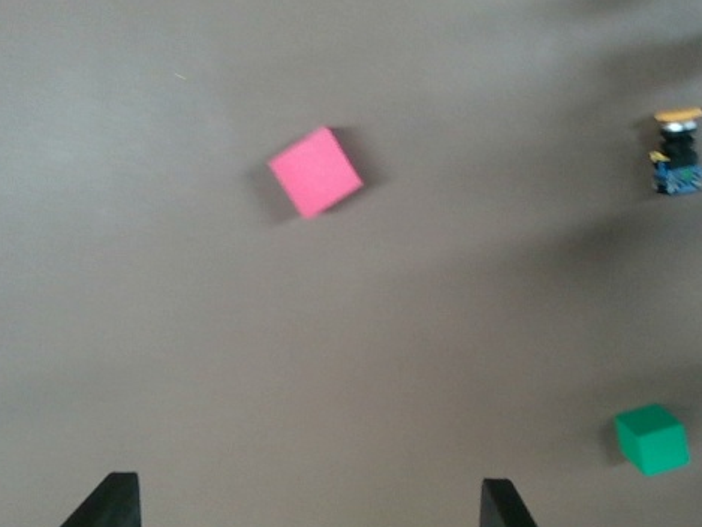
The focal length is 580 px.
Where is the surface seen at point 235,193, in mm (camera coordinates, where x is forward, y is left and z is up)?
(569, 112, 67)

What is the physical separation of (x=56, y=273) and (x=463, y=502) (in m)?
0.505

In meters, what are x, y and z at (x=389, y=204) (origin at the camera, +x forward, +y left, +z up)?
(0.579, -0.038, 0.058)

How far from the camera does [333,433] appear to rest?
2.054ft

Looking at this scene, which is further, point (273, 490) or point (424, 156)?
point (273, 490)

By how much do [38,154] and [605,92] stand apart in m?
0.547

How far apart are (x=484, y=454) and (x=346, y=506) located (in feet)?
0.547

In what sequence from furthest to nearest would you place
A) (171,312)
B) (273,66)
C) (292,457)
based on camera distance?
(292,457)
(171,312)
(273,66)

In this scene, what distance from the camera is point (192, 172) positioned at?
0.563 m

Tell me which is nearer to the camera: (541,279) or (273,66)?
(273,66)

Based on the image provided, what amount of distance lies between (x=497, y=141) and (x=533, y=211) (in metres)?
0.080

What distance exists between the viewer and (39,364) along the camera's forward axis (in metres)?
0.593

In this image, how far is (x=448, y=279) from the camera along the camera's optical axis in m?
0.597

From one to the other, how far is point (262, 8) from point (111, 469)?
0.500m

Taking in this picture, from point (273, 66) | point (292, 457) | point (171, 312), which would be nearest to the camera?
point (273, 66)

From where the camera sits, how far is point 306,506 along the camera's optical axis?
2.110ft

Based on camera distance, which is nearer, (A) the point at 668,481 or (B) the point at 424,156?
(B) the point at 424,156

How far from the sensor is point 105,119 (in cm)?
54.8

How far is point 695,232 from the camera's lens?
602 millimetres

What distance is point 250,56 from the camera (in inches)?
21.41

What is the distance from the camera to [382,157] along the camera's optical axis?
1.866ft

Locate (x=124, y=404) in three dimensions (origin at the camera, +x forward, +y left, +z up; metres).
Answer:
(0.607, 0.240, -0.151)

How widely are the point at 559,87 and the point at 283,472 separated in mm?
490
